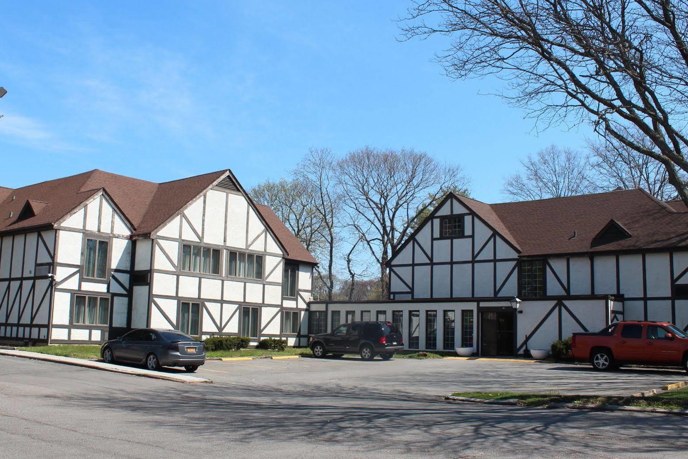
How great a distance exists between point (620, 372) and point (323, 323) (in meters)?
20.8

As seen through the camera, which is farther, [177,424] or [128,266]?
[128,266]

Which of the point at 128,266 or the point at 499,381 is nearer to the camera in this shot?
the point at 499,381

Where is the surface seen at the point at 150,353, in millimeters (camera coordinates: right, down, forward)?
(-6488, 4170, 23635)

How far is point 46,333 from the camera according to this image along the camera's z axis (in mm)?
31316

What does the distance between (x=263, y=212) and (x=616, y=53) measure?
34565mm

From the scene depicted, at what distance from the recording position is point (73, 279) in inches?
1284

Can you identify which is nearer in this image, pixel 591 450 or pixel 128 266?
pixel 591 450

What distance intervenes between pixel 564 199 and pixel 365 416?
1221 inches

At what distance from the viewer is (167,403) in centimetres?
1529

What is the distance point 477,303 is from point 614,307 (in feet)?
21.5

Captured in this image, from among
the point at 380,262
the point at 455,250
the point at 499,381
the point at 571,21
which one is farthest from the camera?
the point at 380,262

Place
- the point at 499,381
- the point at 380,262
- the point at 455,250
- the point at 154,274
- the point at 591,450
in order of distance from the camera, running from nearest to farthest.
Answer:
the point at 591,450
the point at 499,381
the point at 154,274
the point at 455,250
the point at 380,262

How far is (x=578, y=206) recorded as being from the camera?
40108mm

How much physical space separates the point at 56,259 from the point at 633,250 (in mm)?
26961

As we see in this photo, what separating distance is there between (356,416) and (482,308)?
2431 centimetres

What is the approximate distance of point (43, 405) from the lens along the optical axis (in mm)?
14333

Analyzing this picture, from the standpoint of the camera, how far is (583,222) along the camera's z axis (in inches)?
1514

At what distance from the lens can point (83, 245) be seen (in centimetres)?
3307

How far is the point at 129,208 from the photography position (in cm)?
3663

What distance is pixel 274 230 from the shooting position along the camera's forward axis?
44788mm

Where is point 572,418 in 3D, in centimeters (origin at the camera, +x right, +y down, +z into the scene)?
(446, 368, 1418)

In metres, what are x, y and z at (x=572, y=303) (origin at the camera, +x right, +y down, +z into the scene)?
(10.83, 3.49, 34.29)
